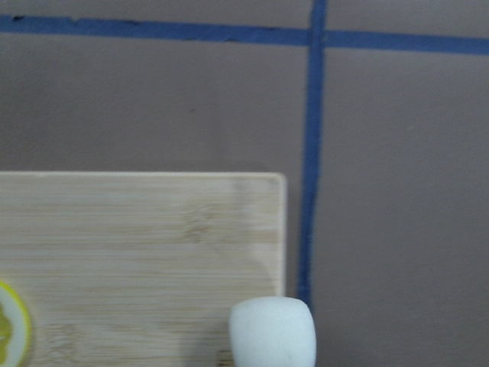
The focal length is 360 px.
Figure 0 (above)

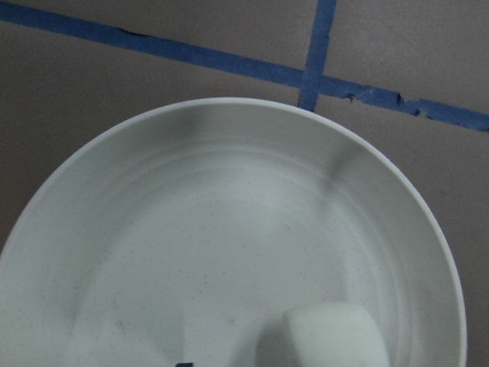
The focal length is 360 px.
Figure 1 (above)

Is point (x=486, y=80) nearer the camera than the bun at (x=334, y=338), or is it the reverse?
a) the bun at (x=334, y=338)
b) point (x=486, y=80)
a
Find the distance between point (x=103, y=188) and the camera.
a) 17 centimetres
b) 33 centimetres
a
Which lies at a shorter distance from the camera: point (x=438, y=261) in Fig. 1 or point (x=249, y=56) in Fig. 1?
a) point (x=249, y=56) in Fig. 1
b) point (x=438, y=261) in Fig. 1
b
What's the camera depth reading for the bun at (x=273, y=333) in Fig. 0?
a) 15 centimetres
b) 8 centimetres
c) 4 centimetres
a
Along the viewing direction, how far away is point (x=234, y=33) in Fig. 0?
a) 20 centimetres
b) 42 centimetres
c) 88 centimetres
a
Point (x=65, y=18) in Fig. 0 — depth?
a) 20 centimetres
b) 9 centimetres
a
